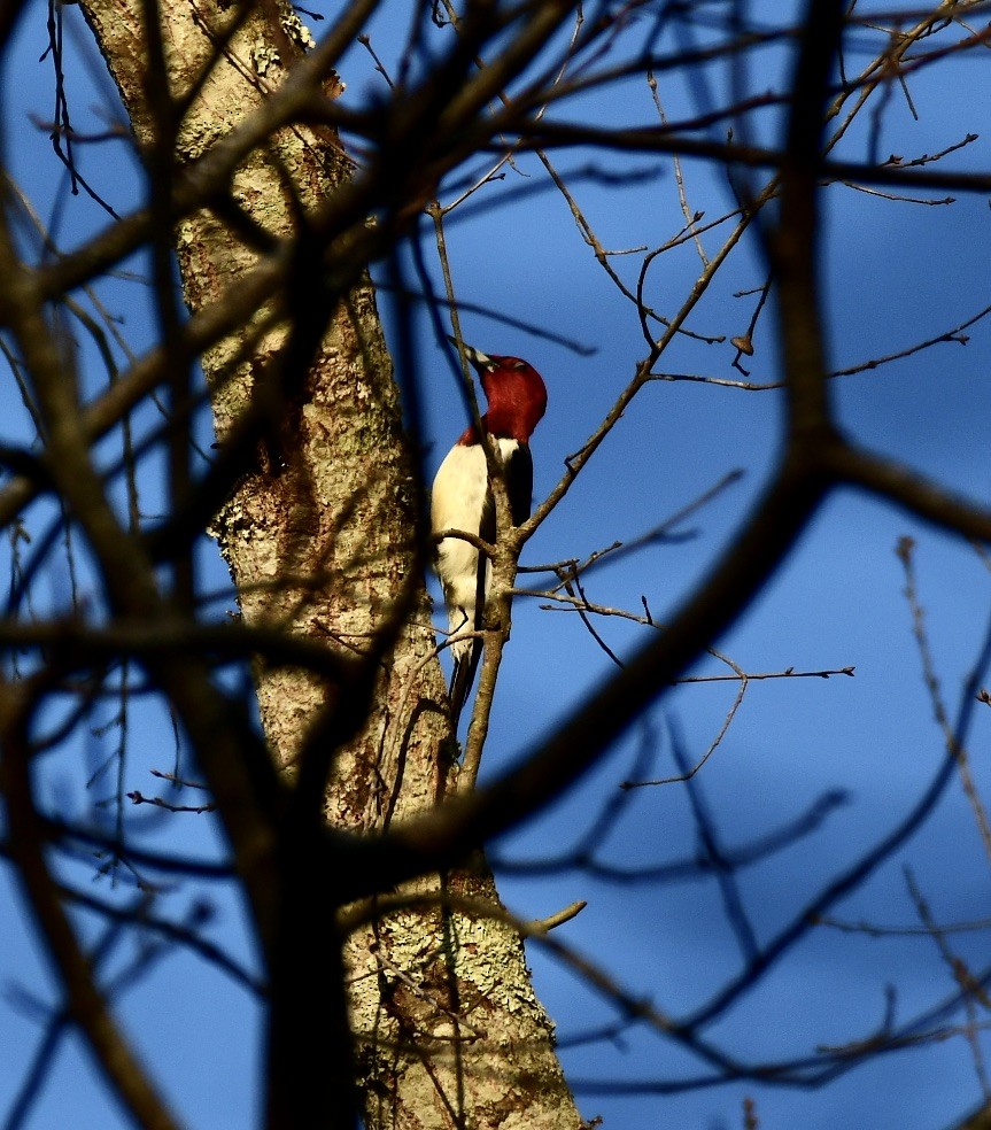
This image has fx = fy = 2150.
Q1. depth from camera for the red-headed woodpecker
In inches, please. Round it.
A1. 44 in

